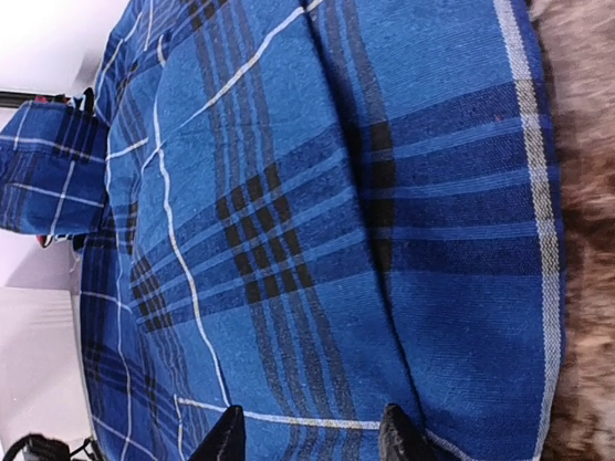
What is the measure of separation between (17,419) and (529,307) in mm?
599

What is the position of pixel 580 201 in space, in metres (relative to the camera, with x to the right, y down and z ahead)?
(0.054, -0.006, 0.062)

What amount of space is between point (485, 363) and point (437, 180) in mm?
42

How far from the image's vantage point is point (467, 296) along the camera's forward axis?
77mm

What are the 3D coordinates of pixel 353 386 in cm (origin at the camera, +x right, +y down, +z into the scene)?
(1.3, 4.4, 9.9)

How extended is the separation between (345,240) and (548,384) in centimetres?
6.0

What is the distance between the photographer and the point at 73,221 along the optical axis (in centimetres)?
34.6

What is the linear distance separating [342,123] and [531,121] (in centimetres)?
5.0

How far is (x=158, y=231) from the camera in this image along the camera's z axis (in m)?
0.164

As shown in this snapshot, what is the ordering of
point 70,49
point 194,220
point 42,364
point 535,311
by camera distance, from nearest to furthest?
point 535,311, point 194,220, point 42,364, point 70,49

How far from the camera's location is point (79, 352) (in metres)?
0.477

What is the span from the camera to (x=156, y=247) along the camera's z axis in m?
0.167

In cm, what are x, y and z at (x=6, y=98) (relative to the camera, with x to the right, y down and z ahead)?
(-66.1, -28.7, 61.2)

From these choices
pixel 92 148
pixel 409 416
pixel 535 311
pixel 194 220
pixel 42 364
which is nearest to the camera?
pixel 535 311

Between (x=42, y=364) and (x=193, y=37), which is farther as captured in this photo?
(x=42, y=364)

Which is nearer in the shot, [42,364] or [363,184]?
[363,184]

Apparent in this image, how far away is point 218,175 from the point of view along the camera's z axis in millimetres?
132

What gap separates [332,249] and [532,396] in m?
0.062

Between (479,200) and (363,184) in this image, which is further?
(363,184)

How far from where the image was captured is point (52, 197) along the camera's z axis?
1.092ft

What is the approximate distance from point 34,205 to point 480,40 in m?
0.415

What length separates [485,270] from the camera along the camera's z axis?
0.075 meters

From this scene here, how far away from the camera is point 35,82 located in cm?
59.5
